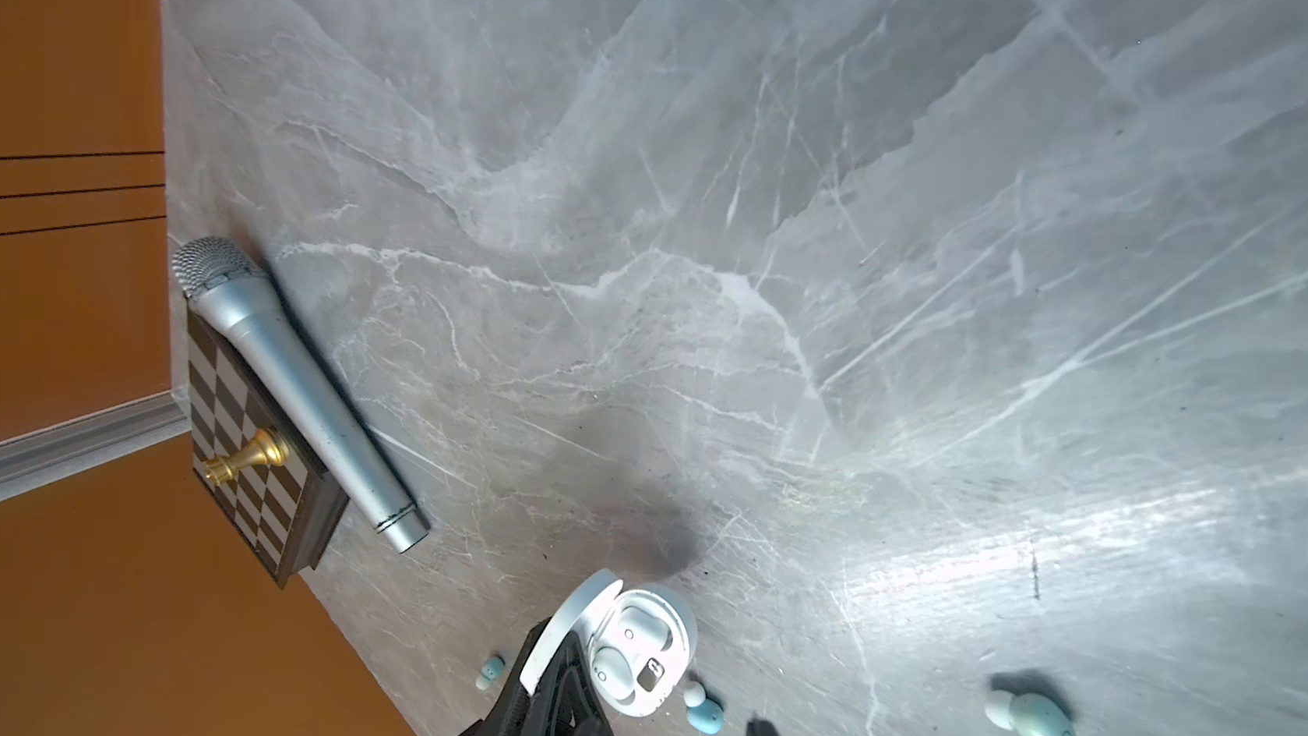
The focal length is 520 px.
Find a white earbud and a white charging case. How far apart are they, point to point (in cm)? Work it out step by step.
White earbud: pixel (1027, 714), depth ≈ 18.1 cm
White charging case: pixel (591, 613), depth ≈ 21.0 cm
Offset across the image ≈ 15.7 cm
Depth offset = 21.0 - 18.1 = 2.9 cm
Total distance = √(offset across the image² + depth offset²) = √(15.7² + 2.9²) = 16.0 cm
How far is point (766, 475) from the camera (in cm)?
21.2
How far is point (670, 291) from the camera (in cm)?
20.1
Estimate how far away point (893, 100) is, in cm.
13.9
